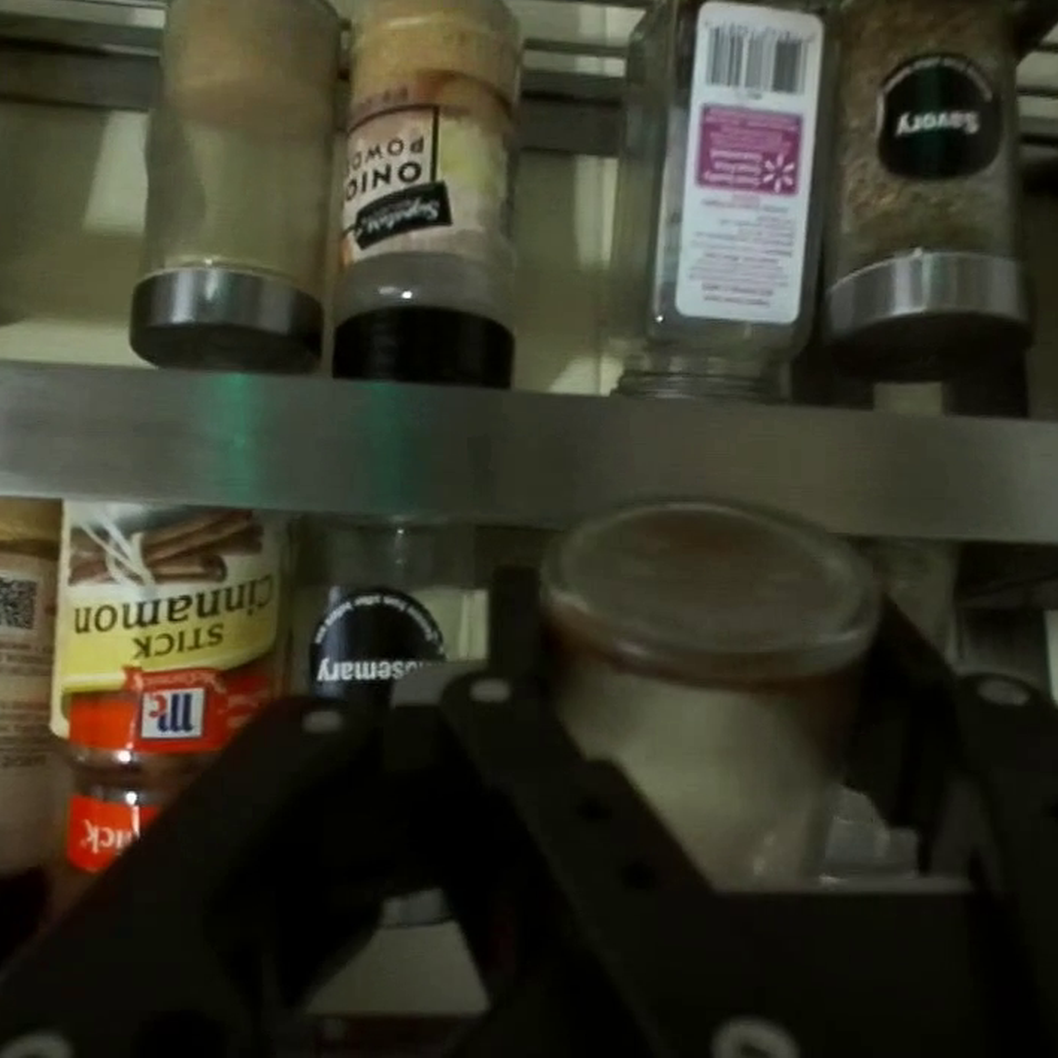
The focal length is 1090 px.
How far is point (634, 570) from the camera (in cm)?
15.2
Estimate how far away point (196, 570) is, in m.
0.209
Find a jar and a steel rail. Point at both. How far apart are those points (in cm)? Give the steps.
Jar: at (706, 775), depth ≈ 14.2 cm
Steel rail: at (318, 440), depth ≈ 19.5 cm
Offset across the image ≈ 7.5 cm
Depth offset = 19.5 - 14.2 = 5.3 cm
Total distance = sqrt(offset across the image^2 + depth offset^2) = sqrt(7.5^2 + 5.3^2) = 9.2 cm
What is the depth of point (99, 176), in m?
0.287
